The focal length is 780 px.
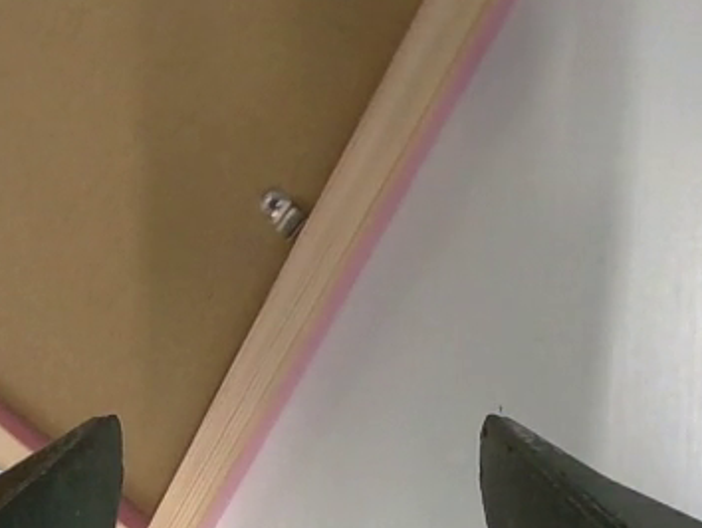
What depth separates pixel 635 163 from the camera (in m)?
0.200

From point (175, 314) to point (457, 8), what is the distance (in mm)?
120

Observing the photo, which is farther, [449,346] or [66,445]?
[449,346]

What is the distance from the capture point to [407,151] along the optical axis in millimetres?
214

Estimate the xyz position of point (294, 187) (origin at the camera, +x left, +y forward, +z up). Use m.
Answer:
(0.017, 0.226, 0.021)

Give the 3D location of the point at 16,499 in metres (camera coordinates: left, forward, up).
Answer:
(0.044, 0.096, -0.030)

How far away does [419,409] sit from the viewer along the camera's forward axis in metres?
0.222

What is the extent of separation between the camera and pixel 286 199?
8.93 inches

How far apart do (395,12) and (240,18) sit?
0.148 ft

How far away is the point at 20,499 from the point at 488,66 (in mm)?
159

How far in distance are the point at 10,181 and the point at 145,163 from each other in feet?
0.173

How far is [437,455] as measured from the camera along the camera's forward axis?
0.726ft

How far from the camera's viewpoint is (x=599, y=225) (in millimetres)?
204

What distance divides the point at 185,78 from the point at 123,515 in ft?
0.464

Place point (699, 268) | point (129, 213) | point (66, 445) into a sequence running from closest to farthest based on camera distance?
point (66, 445)
point (699, 268)
point (129, 213)

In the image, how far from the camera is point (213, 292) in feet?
0.777

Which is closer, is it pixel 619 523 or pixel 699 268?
pixel 619 523

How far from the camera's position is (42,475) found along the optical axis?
0.345ft

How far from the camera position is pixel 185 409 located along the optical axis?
0.244m

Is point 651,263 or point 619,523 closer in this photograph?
point 619,523

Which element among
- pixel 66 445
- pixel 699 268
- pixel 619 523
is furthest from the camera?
pixel 699 268

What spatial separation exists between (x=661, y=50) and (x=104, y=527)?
0.166 metres

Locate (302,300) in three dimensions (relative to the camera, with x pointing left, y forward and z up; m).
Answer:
(0.014, 0.225, -0.011)
